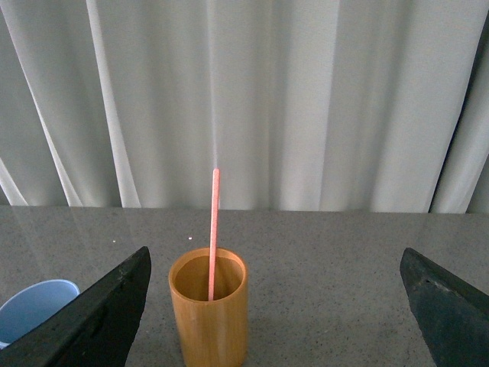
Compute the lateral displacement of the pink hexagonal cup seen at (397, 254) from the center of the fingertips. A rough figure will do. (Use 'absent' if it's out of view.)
absent
blue cup visible? Yes or no?
yes
Locate the holder with one point. (Use 'absent' if it's out of view.)
(209, 313)
